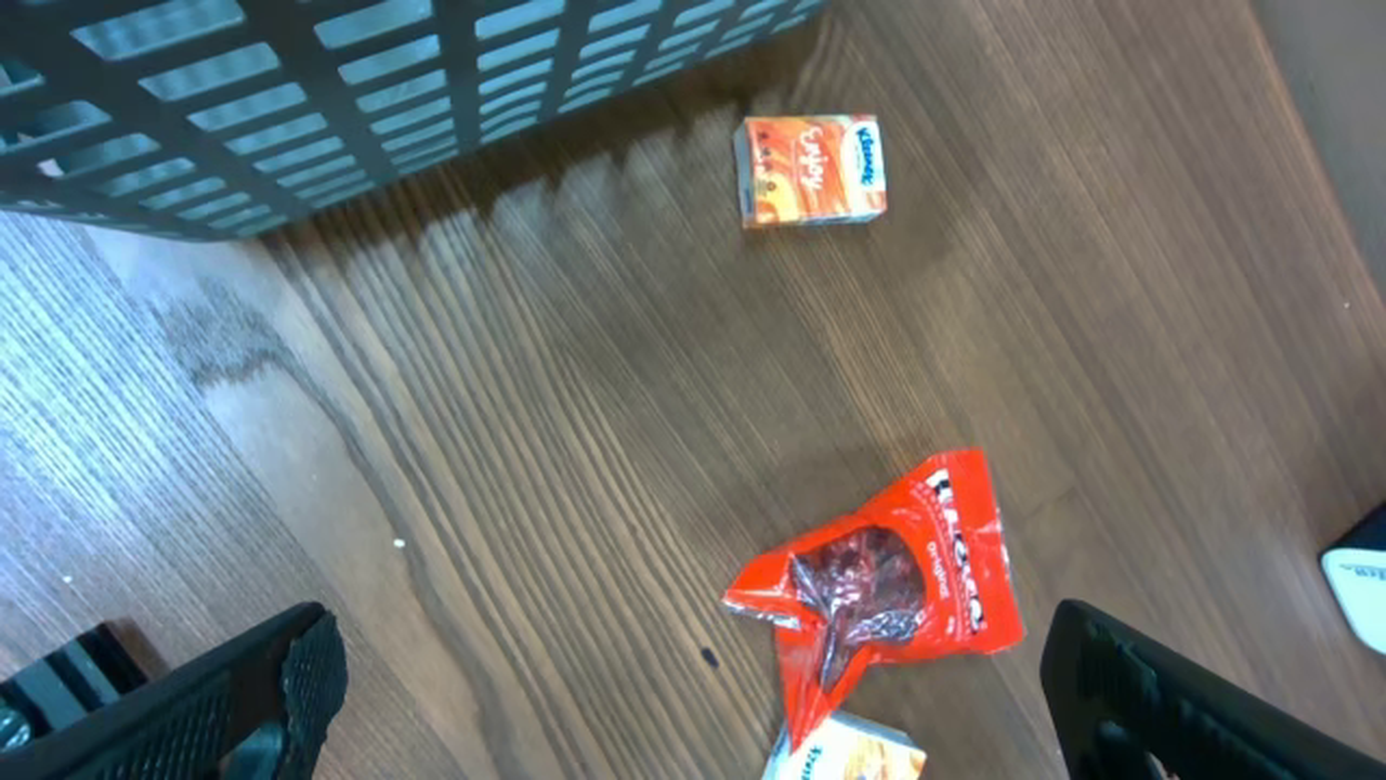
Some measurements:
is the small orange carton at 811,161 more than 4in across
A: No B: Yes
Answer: A
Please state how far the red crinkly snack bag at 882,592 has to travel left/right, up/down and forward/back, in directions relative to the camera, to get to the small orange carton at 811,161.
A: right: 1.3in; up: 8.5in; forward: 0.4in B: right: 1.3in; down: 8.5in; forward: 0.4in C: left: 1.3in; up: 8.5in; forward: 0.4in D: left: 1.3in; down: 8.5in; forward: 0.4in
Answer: C
